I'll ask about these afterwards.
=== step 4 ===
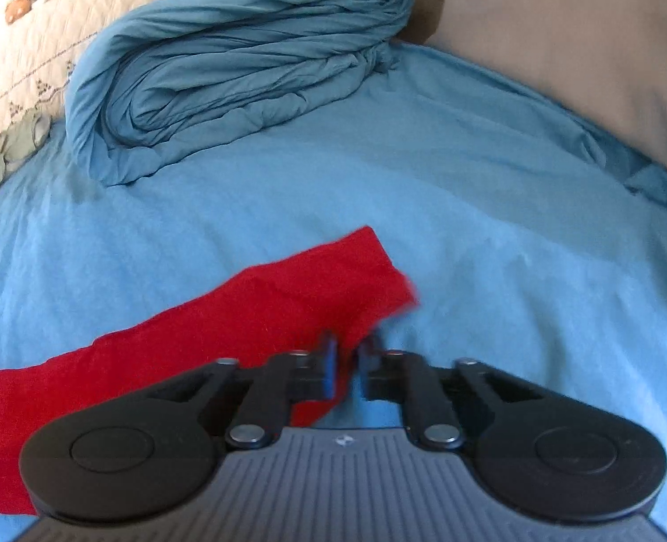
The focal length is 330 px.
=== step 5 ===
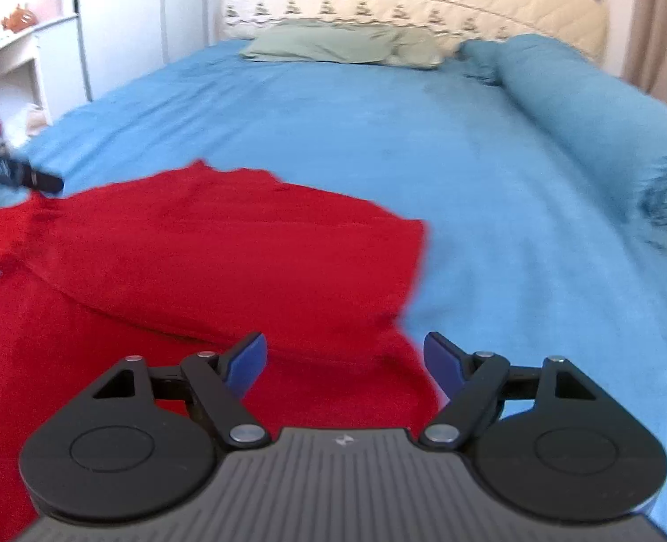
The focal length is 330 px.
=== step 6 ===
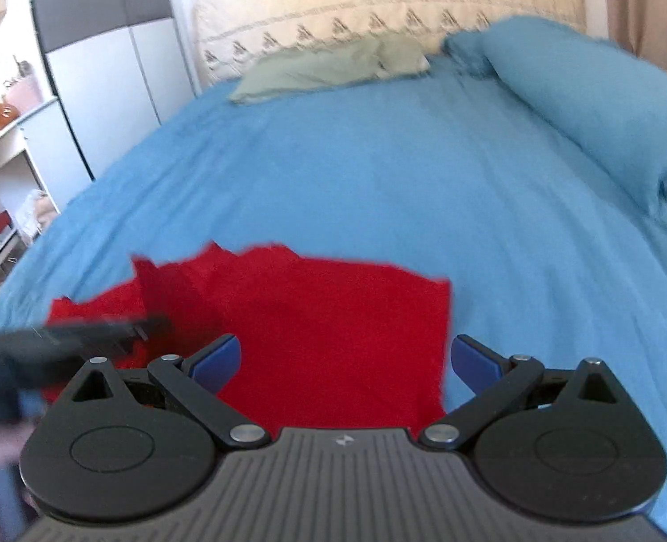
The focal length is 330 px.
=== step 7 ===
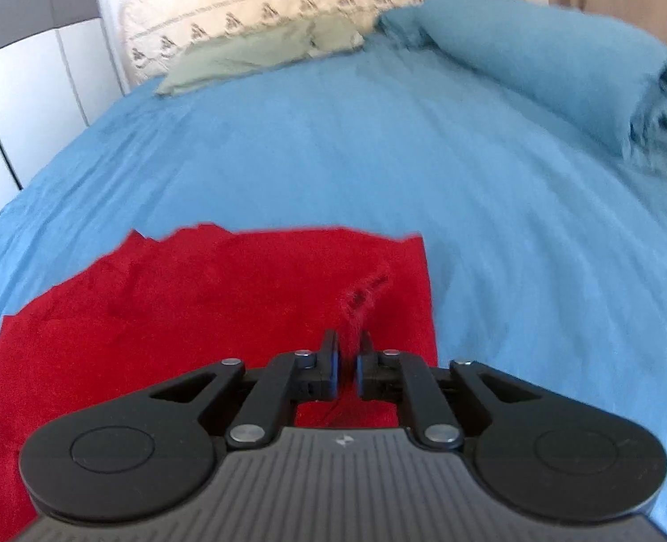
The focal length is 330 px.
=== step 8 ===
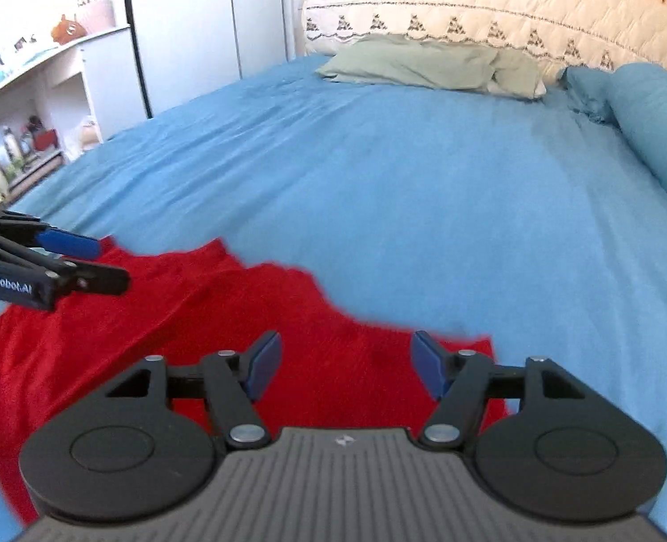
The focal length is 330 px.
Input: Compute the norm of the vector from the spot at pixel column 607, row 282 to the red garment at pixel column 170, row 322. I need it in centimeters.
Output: 39.3
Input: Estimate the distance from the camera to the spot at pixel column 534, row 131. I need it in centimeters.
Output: 55.9
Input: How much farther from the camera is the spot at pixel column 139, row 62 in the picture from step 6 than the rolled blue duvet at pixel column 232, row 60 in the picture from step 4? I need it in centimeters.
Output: 73.9
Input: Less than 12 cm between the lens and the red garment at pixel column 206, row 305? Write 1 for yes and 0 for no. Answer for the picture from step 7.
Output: 0
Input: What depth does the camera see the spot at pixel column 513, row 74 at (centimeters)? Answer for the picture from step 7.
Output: 44.2
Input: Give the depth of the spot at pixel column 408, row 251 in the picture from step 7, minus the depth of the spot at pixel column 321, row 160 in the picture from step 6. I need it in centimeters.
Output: -36.8
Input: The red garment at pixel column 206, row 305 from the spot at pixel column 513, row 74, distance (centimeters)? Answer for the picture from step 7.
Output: 59.2
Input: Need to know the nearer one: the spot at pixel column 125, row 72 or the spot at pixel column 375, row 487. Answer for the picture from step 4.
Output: spot at pixel column 375, row 487
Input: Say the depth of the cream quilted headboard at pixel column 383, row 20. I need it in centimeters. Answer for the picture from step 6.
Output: 106.0
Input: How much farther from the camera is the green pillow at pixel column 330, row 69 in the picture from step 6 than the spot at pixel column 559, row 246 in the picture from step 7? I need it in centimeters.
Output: 69.5
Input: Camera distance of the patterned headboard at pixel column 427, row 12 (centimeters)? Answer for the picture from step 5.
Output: 103.9
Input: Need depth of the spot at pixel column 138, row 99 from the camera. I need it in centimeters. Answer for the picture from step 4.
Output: 27.8
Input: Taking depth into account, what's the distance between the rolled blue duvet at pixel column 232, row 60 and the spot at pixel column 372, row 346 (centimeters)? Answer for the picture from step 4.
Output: 36.2
